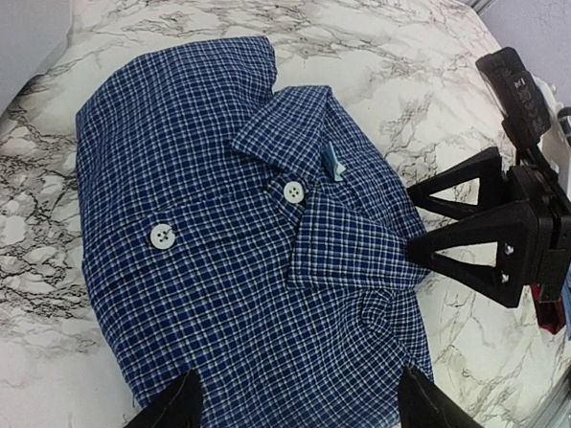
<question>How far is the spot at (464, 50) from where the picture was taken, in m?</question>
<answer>Looks like 0.446 m.</answer>
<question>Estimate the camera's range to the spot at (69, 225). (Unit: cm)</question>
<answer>Its depth is about 19.2 cm.</answer>
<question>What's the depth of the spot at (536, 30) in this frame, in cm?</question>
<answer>I'd say 48.3 cm.</answer>
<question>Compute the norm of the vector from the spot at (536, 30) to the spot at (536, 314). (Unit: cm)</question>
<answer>Roughly 61.1 cm.</answer>
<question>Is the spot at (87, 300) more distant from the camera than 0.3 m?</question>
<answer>no</answer>
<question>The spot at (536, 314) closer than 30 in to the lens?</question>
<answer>yes</answer>
